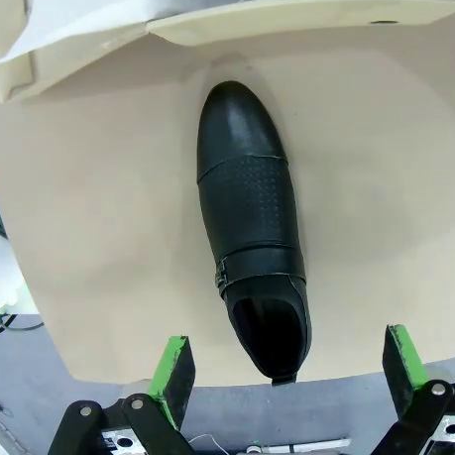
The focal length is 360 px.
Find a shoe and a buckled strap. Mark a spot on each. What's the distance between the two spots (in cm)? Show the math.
Shoe: pixel (245, 186), depth ≈ 29.0 cm
Buckled strap: pixel (263, 261), depth ≈ 27.7 cm
Offset in the image plane ≈ 6.1 cm
Depth offset = 29.0 − 27.7 = 1.3 cm
Distance = √(offset in the image plane² + depth offset²) = √(6.1² + 1.3²) = 6.2 cm
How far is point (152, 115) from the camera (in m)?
0.323
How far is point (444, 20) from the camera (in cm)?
27.0
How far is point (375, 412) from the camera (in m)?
1.699
